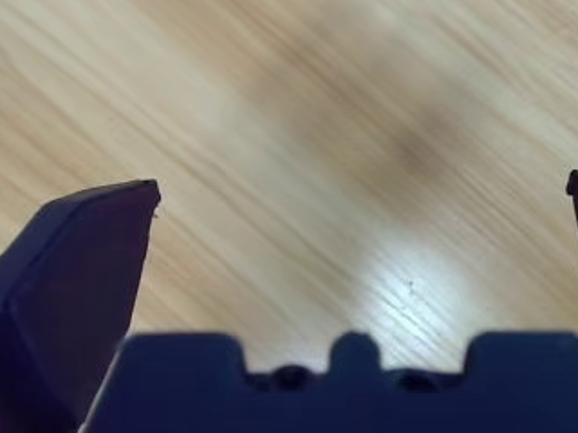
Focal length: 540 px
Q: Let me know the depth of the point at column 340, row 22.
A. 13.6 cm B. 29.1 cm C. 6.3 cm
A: B. 29.1 cm
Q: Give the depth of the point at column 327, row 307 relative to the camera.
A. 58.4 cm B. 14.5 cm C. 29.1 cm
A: C. 29.1 cm
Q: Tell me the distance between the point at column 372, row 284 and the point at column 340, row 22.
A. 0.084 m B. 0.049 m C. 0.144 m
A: C. 0.144 m
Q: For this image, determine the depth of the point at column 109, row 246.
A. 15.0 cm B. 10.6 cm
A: B. 10.6 cm
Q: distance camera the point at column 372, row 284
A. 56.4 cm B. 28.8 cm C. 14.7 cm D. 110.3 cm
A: B. 28.8 cm
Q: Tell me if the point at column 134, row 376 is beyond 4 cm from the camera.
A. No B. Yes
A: B. Yes
